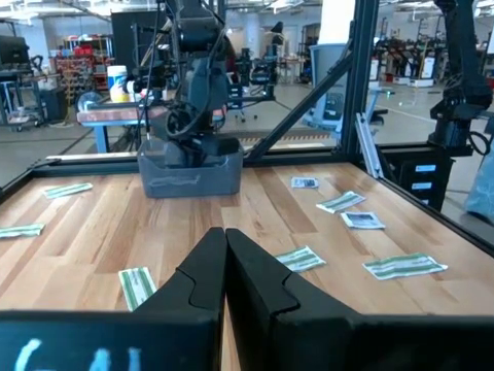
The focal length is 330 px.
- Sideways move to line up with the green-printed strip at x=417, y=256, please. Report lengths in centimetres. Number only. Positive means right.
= 26.5
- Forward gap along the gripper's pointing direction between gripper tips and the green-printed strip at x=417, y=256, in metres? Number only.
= 0.268
